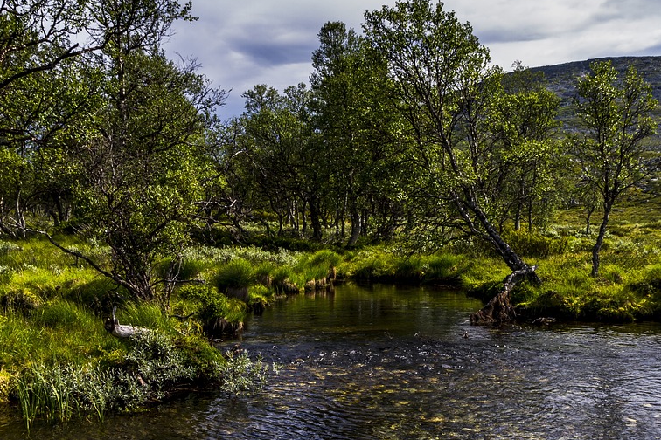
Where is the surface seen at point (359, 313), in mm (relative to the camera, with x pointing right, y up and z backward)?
(1459, -4566, -25914)

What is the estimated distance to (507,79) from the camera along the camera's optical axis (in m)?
54.1

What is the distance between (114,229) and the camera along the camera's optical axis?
1834cm

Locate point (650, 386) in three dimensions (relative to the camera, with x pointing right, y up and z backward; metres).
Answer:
(8.51, -4.42, -13.74)

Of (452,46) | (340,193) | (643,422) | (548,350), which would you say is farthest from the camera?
(340,193)

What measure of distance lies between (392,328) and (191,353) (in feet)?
32.5

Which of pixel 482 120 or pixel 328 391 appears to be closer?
pixel 328 391

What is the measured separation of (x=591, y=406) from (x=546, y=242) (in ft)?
84.5

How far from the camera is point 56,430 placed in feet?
38.0

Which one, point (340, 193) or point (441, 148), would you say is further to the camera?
point (340, 193)

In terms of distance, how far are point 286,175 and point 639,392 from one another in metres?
46.2

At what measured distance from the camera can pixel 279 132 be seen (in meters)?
54.6

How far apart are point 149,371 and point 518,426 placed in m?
9.03

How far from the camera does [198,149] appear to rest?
3368cm

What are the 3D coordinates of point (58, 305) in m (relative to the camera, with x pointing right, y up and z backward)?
(-8.32, -2.64, -16.89)

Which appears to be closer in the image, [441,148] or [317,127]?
[441,148]

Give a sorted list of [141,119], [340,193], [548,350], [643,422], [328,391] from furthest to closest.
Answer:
[340,193] > [141,119] > [548,350] > [328,391] > [643,422]

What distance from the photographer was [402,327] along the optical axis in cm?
2240

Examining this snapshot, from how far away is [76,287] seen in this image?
20.7m

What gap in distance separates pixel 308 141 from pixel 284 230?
54.3 feet

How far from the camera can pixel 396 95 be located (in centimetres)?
2777

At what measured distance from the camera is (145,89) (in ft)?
99.4

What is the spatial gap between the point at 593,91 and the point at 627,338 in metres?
12.5
